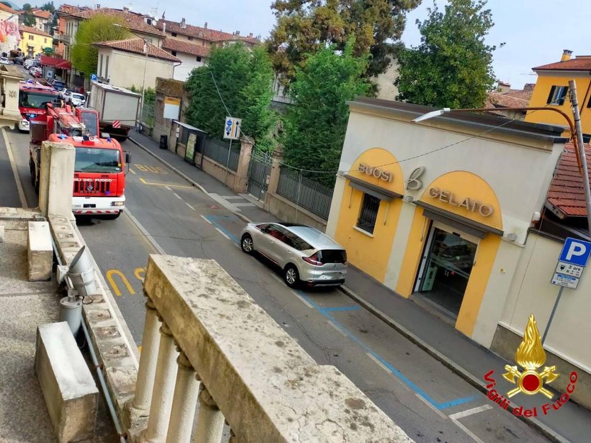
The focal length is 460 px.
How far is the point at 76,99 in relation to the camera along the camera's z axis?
41.1m

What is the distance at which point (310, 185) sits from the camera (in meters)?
20.2

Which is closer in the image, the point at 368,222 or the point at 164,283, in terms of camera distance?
the point at 164,283

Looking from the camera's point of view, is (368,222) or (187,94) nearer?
(368,222)

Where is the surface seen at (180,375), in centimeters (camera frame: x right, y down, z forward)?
(-76, 103, 308)

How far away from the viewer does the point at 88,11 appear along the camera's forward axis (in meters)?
77.2

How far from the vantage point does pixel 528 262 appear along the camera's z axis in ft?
38.6

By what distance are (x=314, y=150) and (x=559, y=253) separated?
11.9m

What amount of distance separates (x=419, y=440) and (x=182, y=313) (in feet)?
23.0

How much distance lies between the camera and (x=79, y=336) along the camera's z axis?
5.71 m

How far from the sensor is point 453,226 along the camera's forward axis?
13.5 meters

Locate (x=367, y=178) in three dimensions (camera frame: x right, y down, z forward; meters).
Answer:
(2.57, -1.54, 16.54)

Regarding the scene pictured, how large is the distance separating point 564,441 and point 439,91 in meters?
23.1

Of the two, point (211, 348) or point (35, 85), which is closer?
point (211, 348)

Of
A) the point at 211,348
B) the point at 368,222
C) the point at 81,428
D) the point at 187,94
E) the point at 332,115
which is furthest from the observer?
the point at 187,94

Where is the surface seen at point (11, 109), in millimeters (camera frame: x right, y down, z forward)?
(-6712, -2648, 10899)

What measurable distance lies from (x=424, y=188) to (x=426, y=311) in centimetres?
385

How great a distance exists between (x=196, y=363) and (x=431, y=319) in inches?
483

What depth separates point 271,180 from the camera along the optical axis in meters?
22.5

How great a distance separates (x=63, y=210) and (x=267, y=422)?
8.37 meters

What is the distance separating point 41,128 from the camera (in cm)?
1996

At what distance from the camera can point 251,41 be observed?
75.5 m

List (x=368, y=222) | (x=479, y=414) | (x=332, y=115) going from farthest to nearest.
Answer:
(x=332, y=115) > (x=368, y=222) > (x=479, y=414)
